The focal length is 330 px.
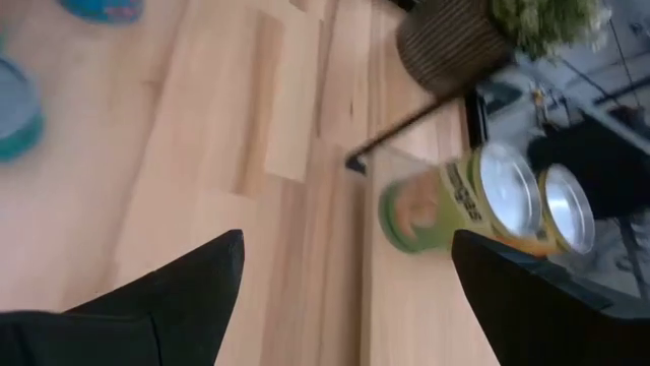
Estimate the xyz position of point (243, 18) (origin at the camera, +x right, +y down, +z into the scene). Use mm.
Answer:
(-80, -167, 329)

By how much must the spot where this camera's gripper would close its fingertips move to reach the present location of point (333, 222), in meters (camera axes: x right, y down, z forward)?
(0.000, 0.017, 0.206)

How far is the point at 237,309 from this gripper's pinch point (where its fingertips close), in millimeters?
176

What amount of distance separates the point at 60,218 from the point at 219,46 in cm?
19.3

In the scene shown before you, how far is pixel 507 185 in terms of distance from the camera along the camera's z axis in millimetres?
223

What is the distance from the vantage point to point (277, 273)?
273mm

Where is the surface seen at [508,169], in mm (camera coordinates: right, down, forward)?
(129, -11, 229)

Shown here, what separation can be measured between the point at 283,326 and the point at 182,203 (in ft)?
0.41

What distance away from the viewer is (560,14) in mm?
321

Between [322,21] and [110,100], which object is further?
[322,21]

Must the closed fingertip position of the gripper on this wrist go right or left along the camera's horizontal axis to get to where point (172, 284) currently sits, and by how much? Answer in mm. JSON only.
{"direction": "left", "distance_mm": 42}

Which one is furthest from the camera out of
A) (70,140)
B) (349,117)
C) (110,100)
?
(349,117)

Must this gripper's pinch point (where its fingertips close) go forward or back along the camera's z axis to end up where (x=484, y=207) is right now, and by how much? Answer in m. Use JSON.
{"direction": "forward", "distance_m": 0.102}

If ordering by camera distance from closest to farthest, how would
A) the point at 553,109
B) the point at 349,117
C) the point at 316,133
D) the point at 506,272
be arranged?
1. the point at 506,272
2. the point at 316,133
3. the point at 349,117
4. the point at 553,109

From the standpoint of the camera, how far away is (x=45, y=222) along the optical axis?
206 mm

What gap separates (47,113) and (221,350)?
0.670ft

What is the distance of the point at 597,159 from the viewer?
1.84 m

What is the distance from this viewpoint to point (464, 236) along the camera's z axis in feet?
0.33

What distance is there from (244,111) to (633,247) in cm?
268.8

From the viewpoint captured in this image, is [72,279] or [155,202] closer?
[72,279]

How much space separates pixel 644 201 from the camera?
1.73 m

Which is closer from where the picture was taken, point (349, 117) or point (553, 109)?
point (349, 117)

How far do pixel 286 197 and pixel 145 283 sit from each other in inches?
9.01

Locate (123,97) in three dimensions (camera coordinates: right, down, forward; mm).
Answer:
(-153, -68, 251)

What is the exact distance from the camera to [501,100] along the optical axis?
0.51 metres

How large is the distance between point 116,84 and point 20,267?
14.0 centimetres

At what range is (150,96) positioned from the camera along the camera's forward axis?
262 mm
